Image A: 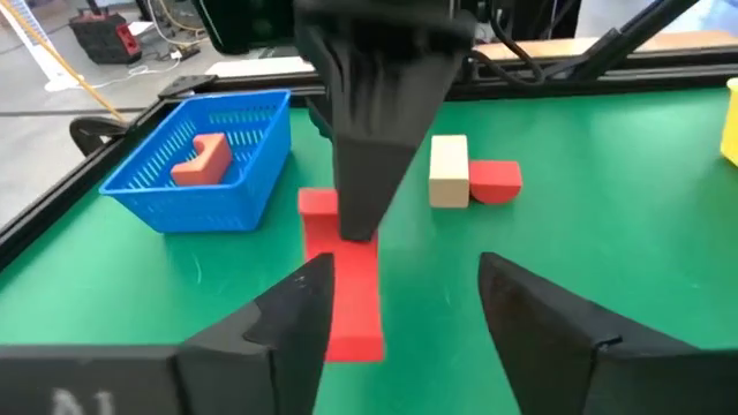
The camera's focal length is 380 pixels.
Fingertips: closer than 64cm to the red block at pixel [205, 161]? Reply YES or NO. YES.
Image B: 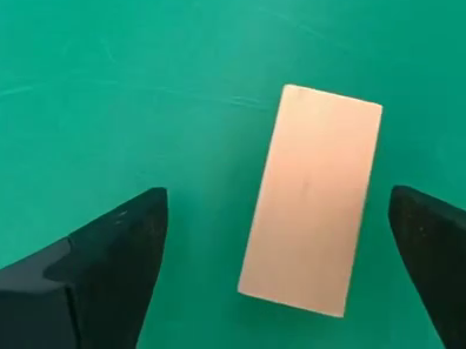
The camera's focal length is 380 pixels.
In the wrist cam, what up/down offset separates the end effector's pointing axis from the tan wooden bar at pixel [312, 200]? 0.6cm up.
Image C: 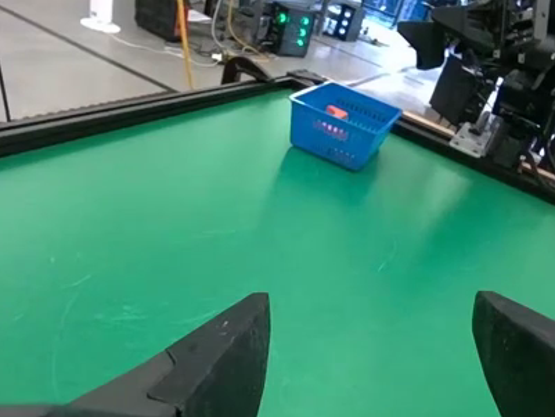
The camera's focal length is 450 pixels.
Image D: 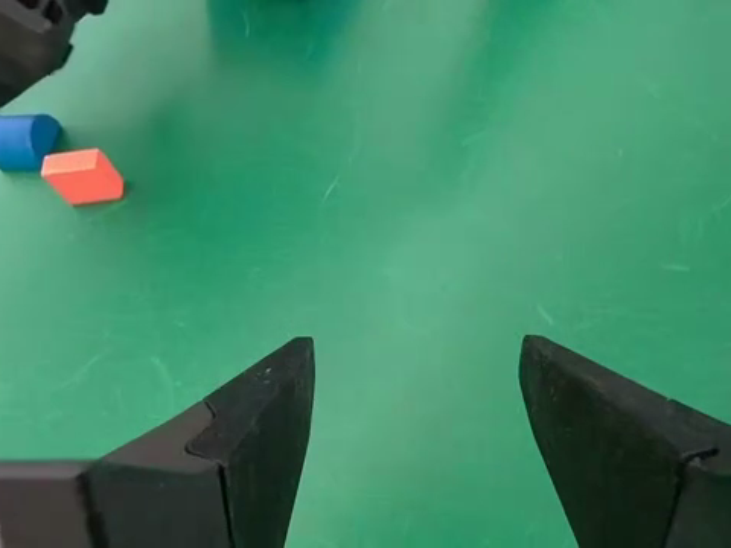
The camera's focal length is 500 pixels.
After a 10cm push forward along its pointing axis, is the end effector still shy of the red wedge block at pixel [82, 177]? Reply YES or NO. YES.
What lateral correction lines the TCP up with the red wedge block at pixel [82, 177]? 17.4cm to the left.
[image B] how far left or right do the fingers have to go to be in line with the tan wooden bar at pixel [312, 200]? 0.8cm to the right.
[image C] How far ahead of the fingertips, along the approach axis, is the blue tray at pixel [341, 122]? 41.6cm.
